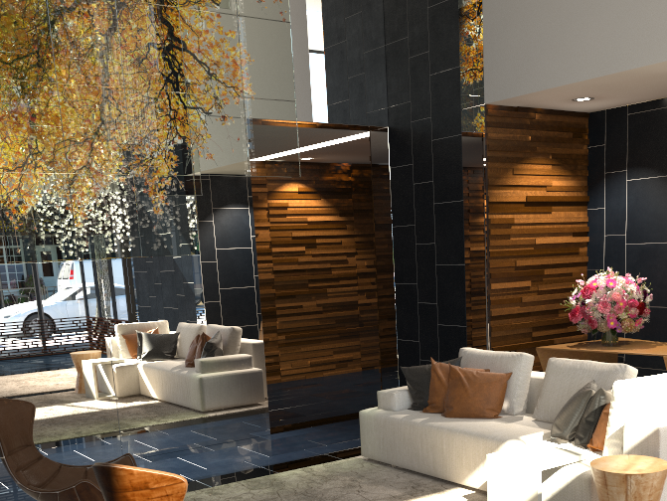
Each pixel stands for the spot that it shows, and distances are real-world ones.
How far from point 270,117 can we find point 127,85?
111 centimetres

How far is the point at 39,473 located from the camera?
4.81 metres

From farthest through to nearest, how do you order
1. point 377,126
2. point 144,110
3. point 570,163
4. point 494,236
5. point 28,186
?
point 377,126
point 570,163
point 494,236
point 144,110
point 28,186

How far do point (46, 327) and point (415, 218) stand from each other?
3516mm

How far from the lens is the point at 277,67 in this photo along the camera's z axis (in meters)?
7.04

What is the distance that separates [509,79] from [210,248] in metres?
2.86

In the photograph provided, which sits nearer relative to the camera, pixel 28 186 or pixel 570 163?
pixel 28 186

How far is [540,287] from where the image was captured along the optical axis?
7.92 m

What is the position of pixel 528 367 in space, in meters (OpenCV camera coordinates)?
(1.40, 0.82, 6.06)

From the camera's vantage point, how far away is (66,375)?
6934 millimetres

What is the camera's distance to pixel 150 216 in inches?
253

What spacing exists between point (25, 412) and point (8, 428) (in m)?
0.15

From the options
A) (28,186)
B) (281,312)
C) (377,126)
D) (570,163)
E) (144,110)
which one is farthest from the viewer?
(281,312)

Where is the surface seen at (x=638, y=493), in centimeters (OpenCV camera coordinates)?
(148, 115, 394)

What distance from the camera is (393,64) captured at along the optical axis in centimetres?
866

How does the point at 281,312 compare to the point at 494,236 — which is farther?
the point at 281,312

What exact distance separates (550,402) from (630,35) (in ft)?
8.68

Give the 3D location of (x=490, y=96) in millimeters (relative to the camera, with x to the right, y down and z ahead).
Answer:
(1321, -1251, 7542)

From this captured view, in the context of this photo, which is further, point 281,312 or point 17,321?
point 281,312

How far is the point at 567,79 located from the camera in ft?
22.4

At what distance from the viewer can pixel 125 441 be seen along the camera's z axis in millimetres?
7155

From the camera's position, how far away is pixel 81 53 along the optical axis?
6230 millimetres

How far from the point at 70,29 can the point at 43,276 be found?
6.02ft
